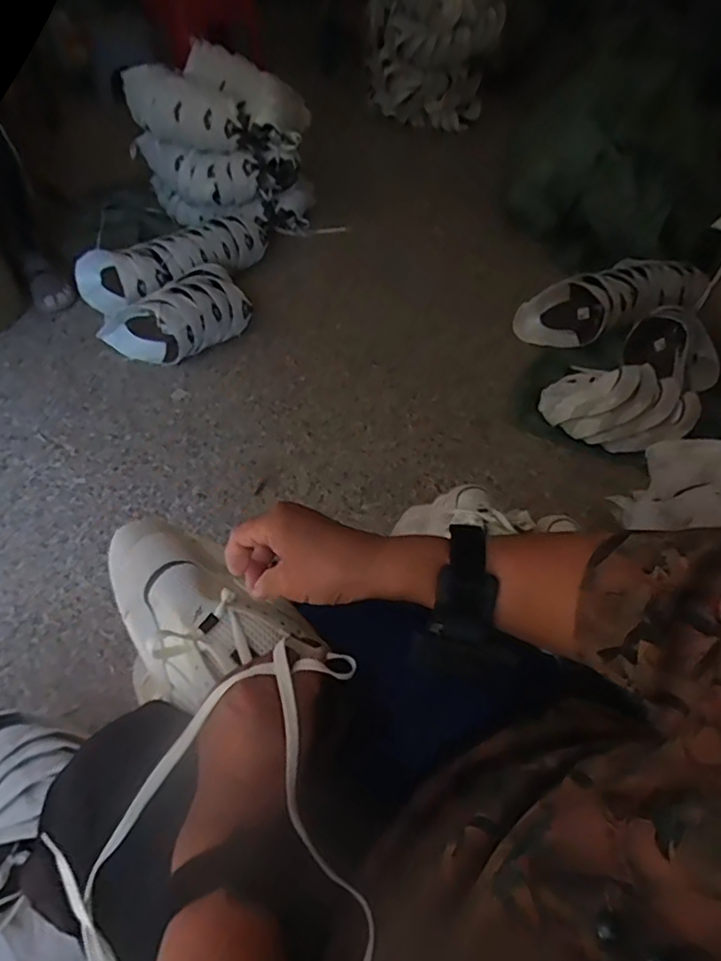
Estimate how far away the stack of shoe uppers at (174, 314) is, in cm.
134.3
